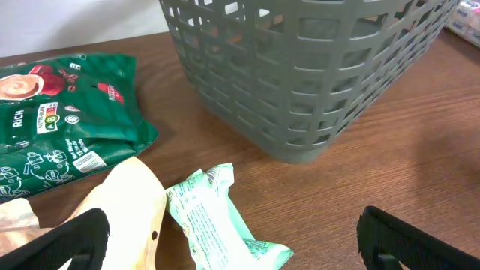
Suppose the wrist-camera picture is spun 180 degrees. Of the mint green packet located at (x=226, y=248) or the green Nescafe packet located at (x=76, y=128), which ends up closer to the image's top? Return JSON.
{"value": "the mint green packet"}
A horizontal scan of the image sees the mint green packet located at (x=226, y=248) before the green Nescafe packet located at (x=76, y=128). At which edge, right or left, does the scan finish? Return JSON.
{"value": "left"}
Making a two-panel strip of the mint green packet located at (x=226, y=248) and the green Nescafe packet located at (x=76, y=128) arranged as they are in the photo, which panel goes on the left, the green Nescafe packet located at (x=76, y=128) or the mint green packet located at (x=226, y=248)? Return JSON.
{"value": "the green Nescafe packet"}
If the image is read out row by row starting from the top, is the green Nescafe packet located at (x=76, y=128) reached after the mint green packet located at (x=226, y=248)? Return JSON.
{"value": "no"}
